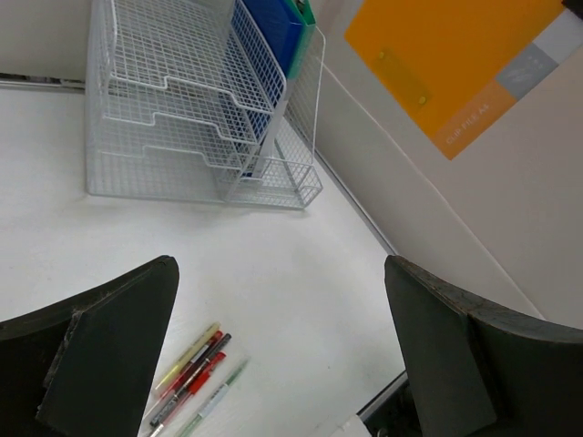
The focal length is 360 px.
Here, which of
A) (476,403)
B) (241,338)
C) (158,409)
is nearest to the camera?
(476,403)

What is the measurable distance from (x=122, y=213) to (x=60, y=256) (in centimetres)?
10.8

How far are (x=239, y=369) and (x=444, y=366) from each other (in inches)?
16.81

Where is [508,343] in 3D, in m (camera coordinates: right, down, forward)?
(0.038, 0.021, 0.063)

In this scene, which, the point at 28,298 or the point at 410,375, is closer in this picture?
the point at 410,375

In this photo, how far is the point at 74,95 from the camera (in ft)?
2.086

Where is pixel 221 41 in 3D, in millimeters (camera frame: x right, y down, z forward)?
(-141, -357, 692)

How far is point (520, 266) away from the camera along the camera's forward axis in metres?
0.682

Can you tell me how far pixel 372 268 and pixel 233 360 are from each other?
36.8cm

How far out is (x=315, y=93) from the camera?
0.955 meters

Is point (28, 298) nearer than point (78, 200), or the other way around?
point (28, 298)

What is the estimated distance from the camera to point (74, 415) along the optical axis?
79mm

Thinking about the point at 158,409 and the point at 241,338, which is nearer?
the point at 158,409

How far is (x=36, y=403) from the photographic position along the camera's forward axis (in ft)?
0.223

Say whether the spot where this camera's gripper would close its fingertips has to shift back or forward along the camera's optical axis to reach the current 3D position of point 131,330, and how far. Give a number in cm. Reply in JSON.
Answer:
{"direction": "back", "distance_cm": 4.4}

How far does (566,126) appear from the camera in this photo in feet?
1.930

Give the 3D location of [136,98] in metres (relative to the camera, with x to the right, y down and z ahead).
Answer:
(-0.314, -0.249, 0.704)

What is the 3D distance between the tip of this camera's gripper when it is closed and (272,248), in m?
0.489

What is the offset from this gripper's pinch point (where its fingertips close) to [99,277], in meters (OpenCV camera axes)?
(-0.246, 0.053, 0.309)

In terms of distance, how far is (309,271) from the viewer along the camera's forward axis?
2.110ft

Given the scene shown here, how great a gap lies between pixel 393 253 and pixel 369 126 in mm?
310

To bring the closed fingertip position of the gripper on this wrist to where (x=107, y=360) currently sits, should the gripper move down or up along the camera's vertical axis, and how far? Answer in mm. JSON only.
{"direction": "down", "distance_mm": 19}

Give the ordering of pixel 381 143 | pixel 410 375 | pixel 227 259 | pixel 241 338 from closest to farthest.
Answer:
pixel 410 375
pixel 241 338
pixel 227 259
pixel 381 143

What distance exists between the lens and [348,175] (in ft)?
3.033

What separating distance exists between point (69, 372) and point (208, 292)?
0.453 metres

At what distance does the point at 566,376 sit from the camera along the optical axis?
5.2 cm

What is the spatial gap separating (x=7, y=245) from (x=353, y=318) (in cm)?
51.3
